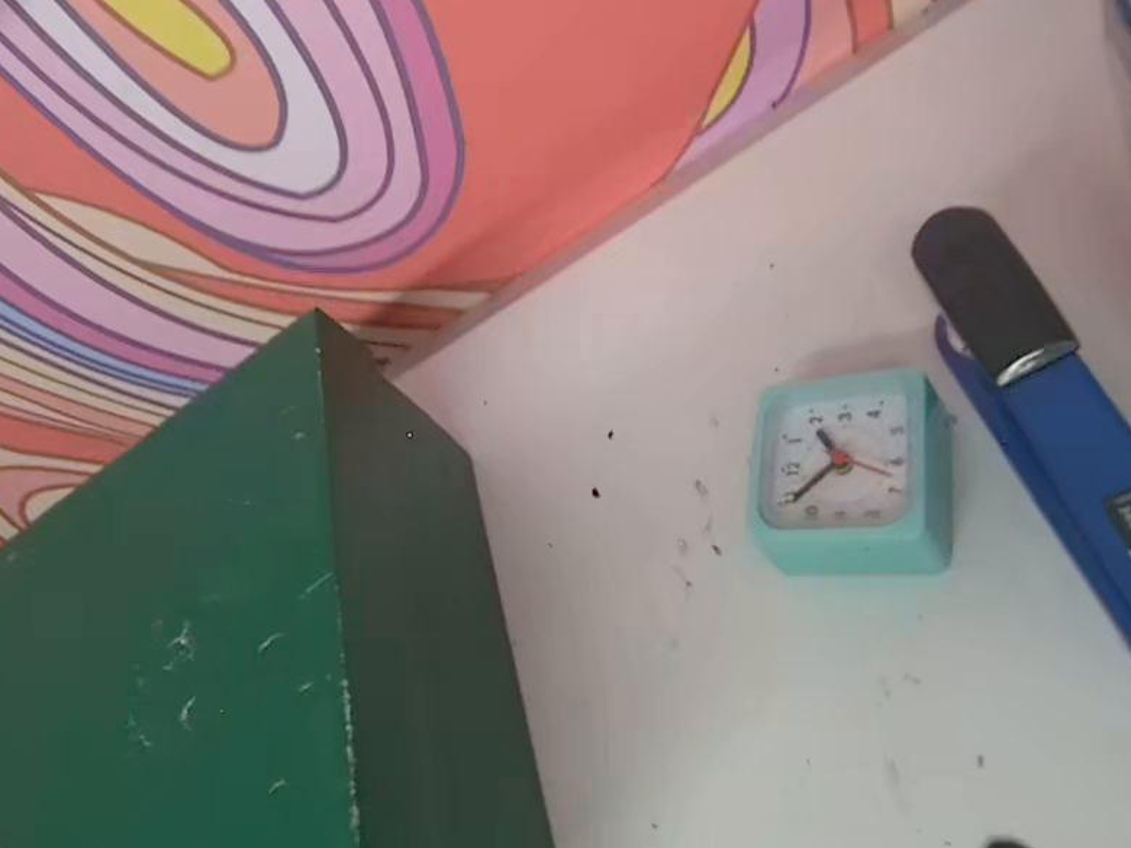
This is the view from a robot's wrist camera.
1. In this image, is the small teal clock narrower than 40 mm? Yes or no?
no
